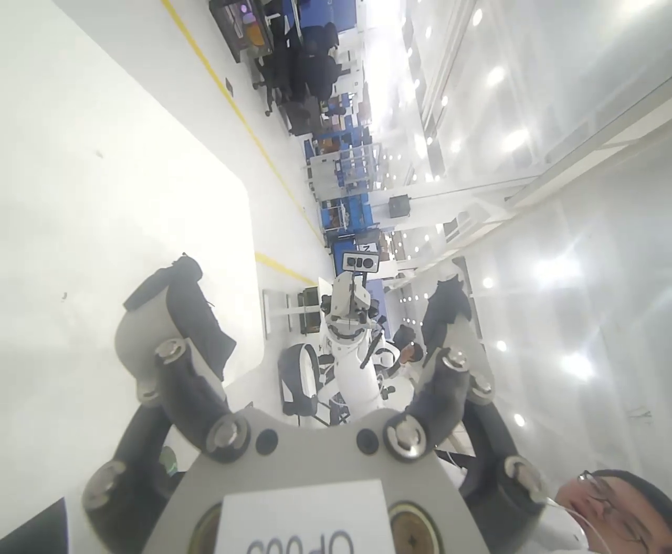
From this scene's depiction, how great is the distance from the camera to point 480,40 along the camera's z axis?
4328 millimetres

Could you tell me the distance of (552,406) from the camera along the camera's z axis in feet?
12.514

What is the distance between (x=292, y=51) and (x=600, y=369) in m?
5.950

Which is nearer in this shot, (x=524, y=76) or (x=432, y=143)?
(x=524, y=76)

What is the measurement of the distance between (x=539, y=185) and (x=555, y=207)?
49.3 centimetres

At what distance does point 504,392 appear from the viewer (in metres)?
4.681

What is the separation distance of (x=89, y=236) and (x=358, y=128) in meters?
6.066

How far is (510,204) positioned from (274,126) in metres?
4.588

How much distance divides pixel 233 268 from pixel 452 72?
7017mm

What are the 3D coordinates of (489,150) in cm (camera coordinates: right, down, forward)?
(347.2, -260.9, 488.7)

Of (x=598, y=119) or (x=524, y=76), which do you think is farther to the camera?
(x=524, y=76)

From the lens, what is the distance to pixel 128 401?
0.326 meters

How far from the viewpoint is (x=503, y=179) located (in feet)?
15.350

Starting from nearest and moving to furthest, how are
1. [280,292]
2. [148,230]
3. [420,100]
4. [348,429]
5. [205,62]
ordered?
[348,429] → [148,230] → [205,62] → [280,292] → [420,100]

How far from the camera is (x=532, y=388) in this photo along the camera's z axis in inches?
162.74

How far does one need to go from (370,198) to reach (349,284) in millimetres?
6115

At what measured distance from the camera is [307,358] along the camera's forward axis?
8.309 feet

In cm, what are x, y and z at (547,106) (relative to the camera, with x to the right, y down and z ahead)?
(355.6, -266.9, 370.4)

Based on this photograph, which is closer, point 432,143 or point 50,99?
point 50,99

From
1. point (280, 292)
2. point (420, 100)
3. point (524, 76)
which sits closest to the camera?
point (280, 292)

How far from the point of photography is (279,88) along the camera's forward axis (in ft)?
10.622

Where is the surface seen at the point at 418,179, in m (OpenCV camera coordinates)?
(2.543, -2.575, 6.268)

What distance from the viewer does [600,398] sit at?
3218 millimetres
